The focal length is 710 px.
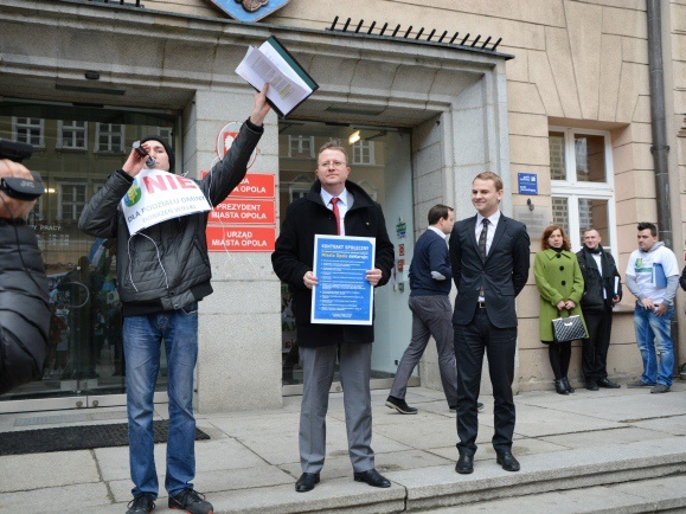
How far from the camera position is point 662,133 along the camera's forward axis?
394 inches

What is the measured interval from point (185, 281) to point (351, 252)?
1101 millimetres

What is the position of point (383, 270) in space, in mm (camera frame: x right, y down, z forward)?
(266, 90, 4677)

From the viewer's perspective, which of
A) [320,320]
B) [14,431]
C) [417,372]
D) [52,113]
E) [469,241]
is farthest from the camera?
[417,372]

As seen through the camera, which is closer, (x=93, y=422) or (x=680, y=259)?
(x=93, y=422)

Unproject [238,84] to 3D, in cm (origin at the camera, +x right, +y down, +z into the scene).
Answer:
(-118, -195, 796)

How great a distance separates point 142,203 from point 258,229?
3.90 m

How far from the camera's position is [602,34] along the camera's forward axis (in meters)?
9.82

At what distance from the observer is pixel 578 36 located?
9.68m

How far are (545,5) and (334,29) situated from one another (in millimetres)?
3135

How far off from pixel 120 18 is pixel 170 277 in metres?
4.10

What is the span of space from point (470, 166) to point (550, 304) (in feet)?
6.59

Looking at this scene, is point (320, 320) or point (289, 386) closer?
point (320, 320)

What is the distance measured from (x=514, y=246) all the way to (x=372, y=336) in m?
1.34

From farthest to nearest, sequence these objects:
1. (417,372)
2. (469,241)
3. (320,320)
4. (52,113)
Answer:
1. (417,372)
2. (52,113)
3. (469,241)
4. (320,320)

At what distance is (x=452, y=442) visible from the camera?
233 inches

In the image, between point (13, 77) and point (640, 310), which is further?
point (640, 310)

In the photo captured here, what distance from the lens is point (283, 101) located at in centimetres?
414

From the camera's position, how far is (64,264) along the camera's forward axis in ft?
26.2

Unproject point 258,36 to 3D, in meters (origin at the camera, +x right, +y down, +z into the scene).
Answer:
(-0.92, -2.41, 7.68)

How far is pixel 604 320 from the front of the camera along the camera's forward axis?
9.27 meters

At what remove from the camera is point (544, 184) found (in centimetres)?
925

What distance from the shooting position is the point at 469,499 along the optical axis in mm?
4586
